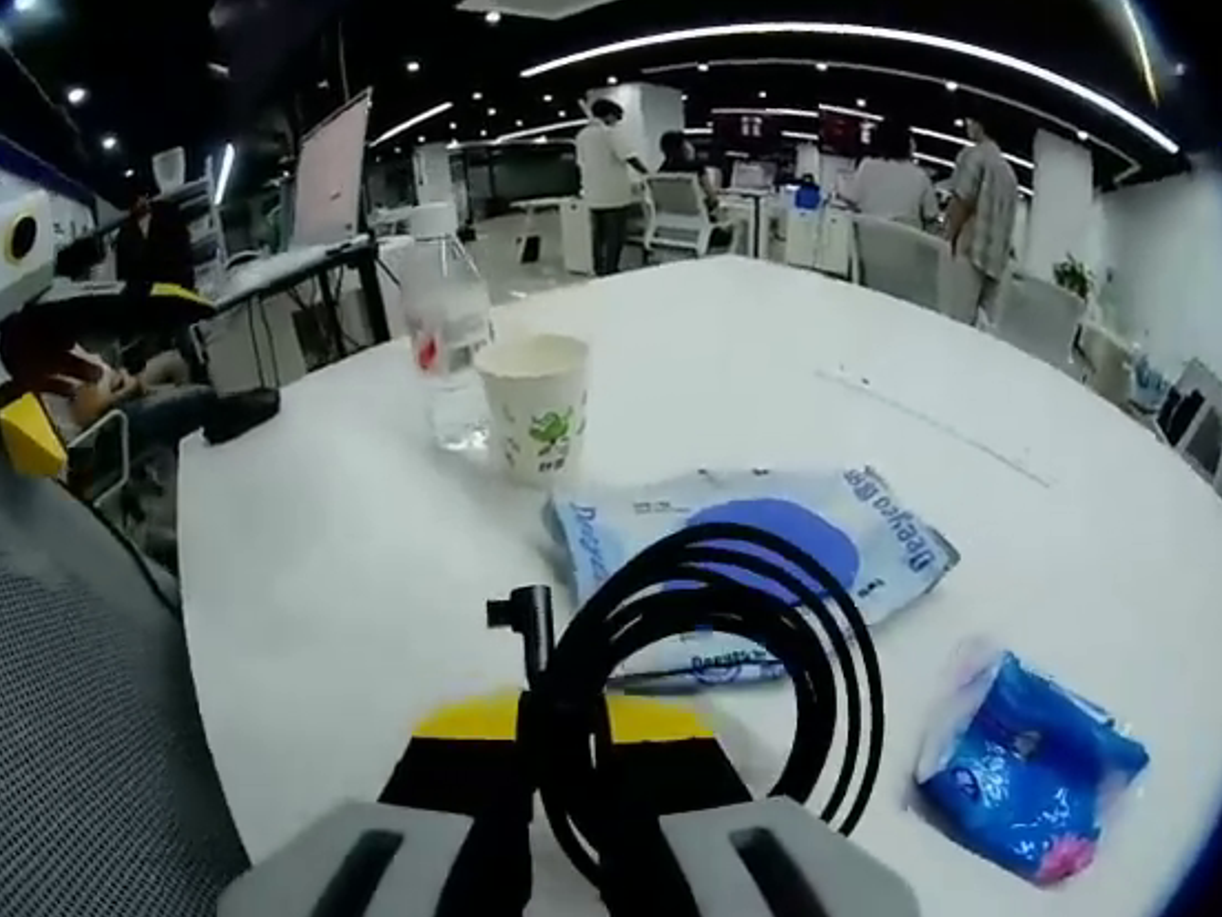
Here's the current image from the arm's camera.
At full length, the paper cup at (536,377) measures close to 10 cm.
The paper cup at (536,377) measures 6 cm across.
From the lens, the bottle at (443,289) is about 28 cm away.
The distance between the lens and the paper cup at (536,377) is 25 cm.
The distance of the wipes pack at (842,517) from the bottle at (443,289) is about 28 cm.
